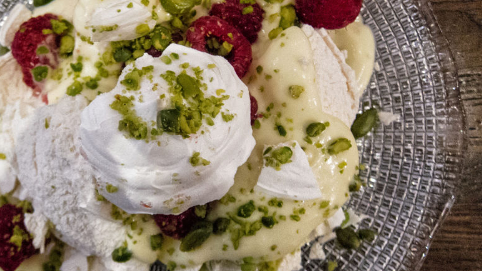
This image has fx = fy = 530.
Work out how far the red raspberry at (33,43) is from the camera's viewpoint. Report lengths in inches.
6.8 inches
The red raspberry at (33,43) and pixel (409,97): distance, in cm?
12.8 centimetres
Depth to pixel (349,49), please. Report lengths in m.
0.178 metres
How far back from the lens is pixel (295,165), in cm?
14.8 centimetres
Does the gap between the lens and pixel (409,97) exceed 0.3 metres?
no
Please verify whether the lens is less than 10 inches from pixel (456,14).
yes
